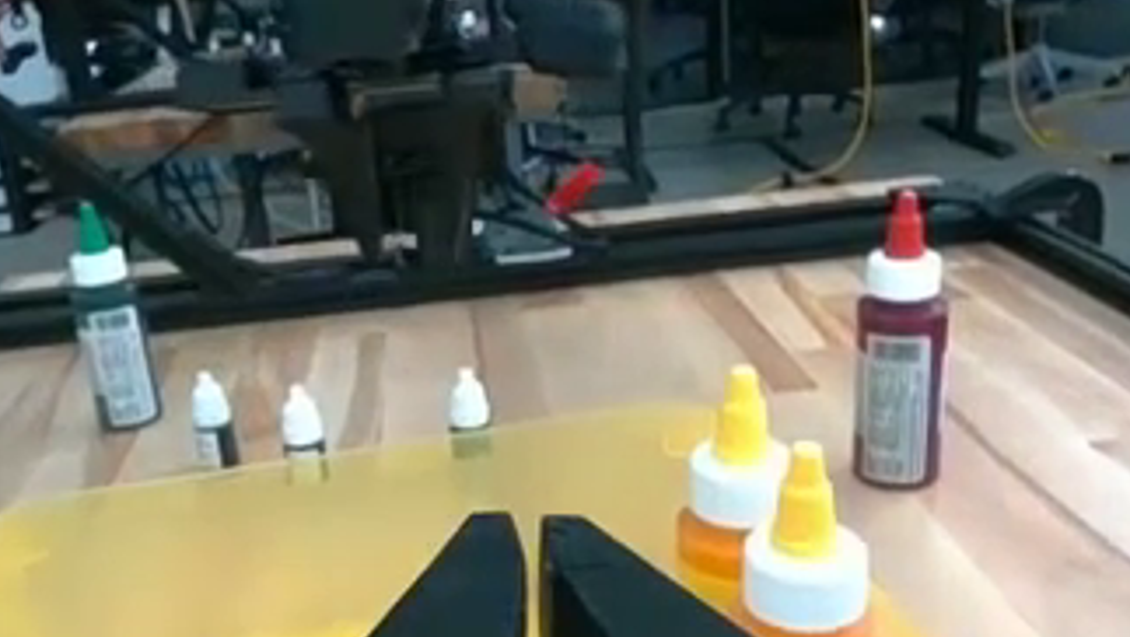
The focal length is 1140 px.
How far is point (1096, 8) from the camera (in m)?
4.481
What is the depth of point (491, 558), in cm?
9.3
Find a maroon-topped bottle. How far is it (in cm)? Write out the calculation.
Pixel: (900, 306)
Edges: (898, 488), (906, 191)
Span in the image = √((906 − 898)² + (488 − 191)²) = 297 px
Actual span ≈ 12.0 cm
Depth = focal length × actual span / span in the image = 1140 × 12.0 / 297 = 46.1 cm
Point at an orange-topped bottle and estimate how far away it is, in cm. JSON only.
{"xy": [736, 470], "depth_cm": 29.3}
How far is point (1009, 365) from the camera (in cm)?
57.3
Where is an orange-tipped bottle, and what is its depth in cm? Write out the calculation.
Pixel: (806, 551)
Edges: (746, 582), (868, 566)
Span in the image = √((868 − 746)² + (582 − 566)²) = 123 px
Actual span ≈ 2.6 cm
Depth = focal length × actual span / span in the image = 1140 × 2.6 / 123 = 24.1 cm
